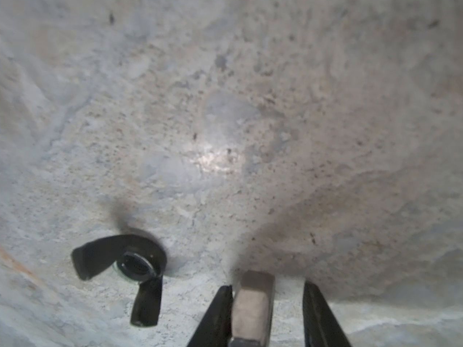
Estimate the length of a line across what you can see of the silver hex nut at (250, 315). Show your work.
Real size: about 1.4 cm
Opposite edges: (231, 314), (271, 318)
Size in the image = sqrt((271 - 231)^2 + (318 - 314)^2) = 40 px
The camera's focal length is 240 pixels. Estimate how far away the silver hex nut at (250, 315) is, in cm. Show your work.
Distance from the camera = focal length * real size / size in the image = 240 * 1.4 / 40 = 8.4 cm
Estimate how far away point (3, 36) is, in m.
0.068
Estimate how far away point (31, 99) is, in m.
0.076
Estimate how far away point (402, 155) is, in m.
0.066
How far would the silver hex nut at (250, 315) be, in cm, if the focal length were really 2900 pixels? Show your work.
Distance from the camera = focal length * real size / size in the image = 2900 * 1.4 / 40 = 101.5 cm
